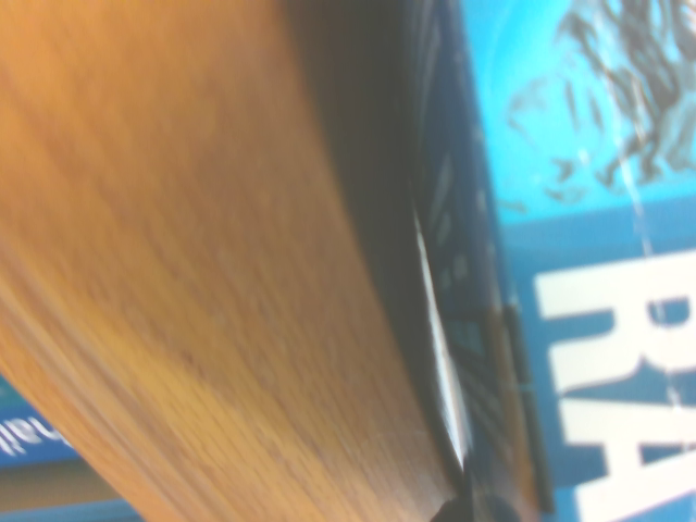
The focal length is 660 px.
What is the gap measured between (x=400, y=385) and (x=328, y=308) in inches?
0.94

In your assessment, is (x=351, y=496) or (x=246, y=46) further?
(x=351, y=496)

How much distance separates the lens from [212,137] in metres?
0.09

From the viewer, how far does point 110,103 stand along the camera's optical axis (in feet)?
0.30

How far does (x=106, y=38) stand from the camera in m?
0.09

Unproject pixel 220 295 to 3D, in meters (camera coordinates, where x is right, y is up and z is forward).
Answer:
(-0.022, -0.007, 0.114)

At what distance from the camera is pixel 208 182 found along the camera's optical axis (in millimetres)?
98

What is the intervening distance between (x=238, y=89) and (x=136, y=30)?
14mm

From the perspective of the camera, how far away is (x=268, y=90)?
3.48 inches

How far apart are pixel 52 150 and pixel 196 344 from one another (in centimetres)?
4.4

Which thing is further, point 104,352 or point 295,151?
point 104,352

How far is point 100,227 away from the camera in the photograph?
10.7 centimetres

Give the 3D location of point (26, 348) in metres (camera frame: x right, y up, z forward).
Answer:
(-0.073, -0.021, 0.150)

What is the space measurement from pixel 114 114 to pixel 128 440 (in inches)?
3.91

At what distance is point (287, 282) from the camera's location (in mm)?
110

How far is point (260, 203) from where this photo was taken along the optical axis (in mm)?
100

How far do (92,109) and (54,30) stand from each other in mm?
11

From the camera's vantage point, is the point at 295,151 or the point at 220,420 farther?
the point at 220,420

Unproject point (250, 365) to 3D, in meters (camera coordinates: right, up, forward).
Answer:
(-0.019, -0.021, 0.125)

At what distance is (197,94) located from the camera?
89mm

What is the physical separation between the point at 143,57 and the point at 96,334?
6.1 centimetres
